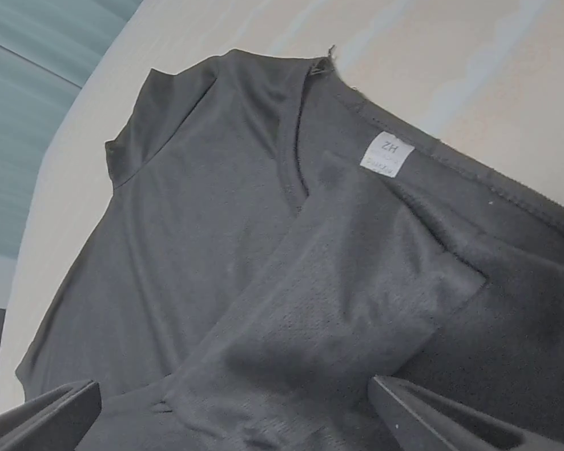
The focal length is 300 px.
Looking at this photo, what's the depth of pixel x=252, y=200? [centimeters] From the viewpoint of this photo, pixel x=252, y=200 is 17.4 cm away.
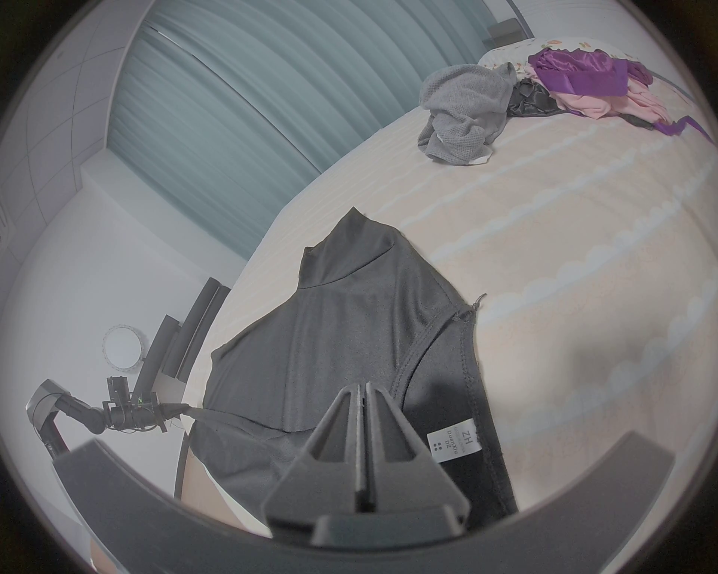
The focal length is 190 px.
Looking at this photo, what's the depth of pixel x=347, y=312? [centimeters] From the viewpoint of this photo, pixel x=347, y=312 is 20.8 cm away.
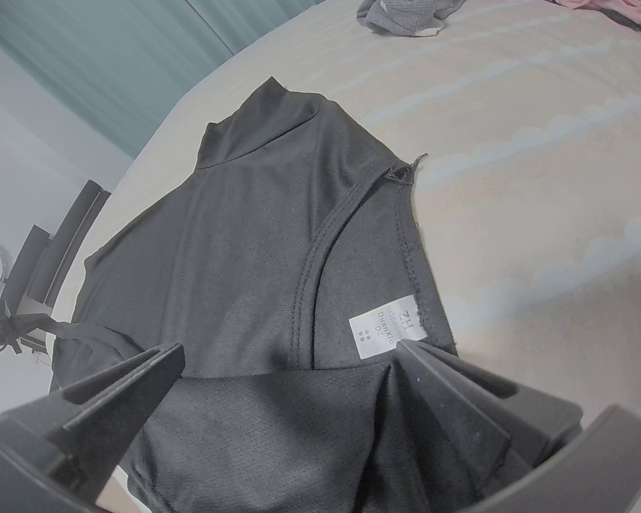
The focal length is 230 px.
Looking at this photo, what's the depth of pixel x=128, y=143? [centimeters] From the viewpoint of this photo, pixel x=128, y=143 is 169.2 cm away.
